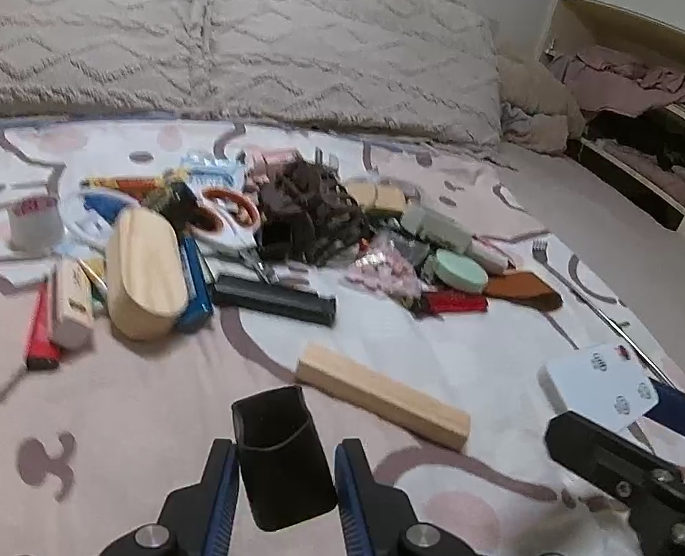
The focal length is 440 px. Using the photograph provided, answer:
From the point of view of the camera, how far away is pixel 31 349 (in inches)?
7.06

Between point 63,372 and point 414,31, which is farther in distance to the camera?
point 414,31

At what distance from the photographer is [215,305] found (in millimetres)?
261

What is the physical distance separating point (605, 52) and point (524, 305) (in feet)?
4.689

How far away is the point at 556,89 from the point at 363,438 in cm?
140.3

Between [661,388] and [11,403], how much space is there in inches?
12.52

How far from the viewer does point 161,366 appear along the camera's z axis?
0.207m

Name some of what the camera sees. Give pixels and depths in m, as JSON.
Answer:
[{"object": "small black open-topped case", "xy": [284, 467], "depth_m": 0.096}]

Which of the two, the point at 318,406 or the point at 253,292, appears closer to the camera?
the point at 318,406

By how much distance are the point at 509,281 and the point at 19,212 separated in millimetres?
413

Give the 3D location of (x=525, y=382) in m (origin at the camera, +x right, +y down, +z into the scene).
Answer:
(0.128, 0.067, 0.280)

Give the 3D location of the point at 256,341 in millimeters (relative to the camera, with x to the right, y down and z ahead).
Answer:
(-48, 36, 241)

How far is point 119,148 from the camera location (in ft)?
1.328

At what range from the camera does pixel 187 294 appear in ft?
0.783

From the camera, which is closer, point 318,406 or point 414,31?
point 318,406

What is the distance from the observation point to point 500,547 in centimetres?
16.7

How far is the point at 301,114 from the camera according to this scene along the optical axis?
2.341ft

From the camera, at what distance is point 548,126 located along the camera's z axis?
117.7 centimetres
